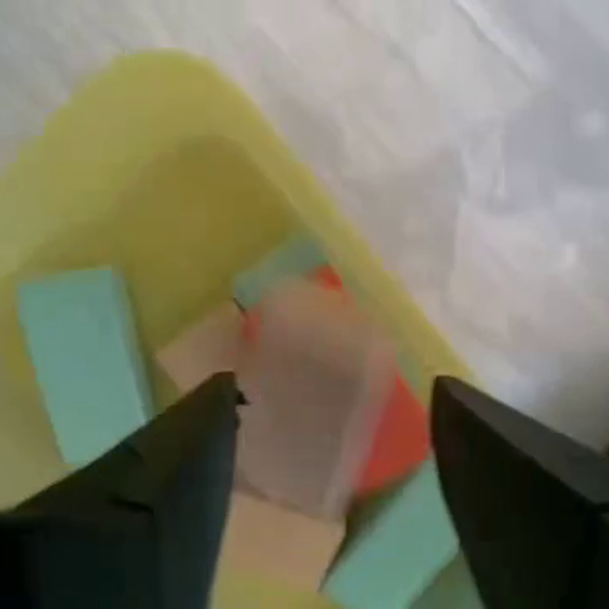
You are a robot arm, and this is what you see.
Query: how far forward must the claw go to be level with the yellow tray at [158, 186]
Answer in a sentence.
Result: The approach depth from the fingertips to the yellow tray is about 79 millimetres.
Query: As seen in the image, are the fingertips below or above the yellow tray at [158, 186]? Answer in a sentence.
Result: The fingertips appear below the yellow tray at [158, 186] in the image.
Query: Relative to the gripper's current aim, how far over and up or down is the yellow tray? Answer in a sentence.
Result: The alignment correction needed for the yellow tray in the end effector's frame is 51 millimetres left and 29 millimetres up.
